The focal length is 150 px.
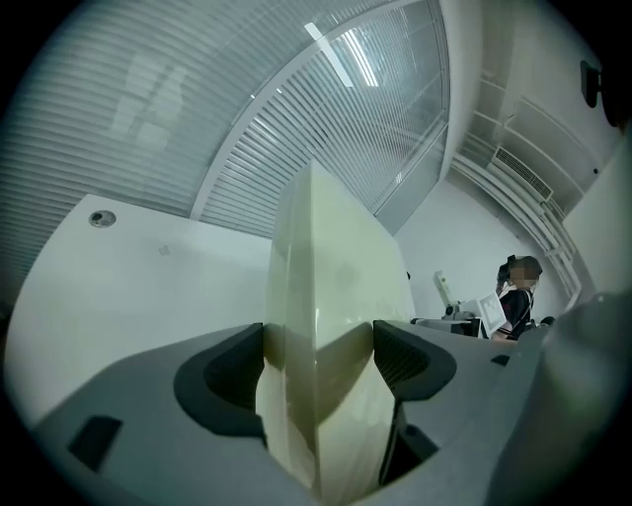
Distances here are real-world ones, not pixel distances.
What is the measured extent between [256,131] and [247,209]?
9.94 inches

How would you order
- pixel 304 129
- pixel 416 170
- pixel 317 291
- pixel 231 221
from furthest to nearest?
pixel 416 170 → pixel 231 221 → pixel 304 129 → pixel 317 291

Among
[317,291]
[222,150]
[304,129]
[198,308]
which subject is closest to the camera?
[317,291]

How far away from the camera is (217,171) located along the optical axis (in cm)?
33.4

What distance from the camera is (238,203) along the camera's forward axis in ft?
1.481

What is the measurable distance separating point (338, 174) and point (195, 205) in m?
0.575

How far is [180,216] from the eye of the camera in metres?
0.343

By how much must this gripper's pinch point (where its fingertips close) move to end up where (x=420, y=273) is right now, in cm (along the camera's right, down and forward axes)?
(134.4, 22.4, 161.3)

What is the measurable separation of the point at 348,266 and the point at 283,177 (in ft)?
1.638

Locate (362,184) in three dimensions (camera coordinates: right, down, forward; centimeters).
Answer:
(26.2, -39.1, 79.3)

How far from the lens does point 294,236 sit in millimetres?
94

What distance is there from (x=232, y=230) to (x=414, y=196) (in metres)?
1.737

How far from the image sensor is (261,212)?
1.757 ft

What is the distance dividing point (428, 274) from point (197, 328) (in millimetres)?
2220

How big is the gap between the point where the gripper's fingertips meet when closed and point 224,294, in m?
0.263

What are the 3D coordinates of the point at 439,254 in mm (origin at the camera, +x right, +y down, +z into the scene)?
(1601, 30, 1624)

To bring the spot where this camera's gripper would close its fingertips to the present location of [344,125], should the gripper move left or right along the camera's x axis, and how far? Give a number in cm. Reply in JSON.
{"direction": "right", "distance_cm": 9.4}

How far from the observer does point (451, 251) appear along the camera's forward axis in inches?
61.16

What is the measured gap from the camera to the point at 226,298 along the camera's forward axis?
270 millimetres

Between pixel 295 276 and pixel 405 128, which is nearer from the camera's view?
pixel 295 276

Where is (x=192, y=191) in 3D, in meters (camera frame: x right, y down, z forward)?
(-0.352, -0.172, 0.329)

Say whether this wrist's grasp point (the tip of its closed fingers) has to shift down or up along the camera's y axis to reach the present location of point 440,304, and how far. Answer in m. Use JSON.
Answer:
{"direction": "down", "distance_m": 0.629}

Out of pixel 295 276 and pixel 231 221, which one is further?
pixel 231 221

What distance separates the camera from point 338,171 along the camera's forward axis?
0.619 meters

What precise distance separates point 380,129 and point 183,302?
3.065ft

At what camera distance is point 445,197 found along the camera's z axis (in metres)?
1.620

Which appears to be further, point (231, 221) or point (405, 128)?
point (405, 128)
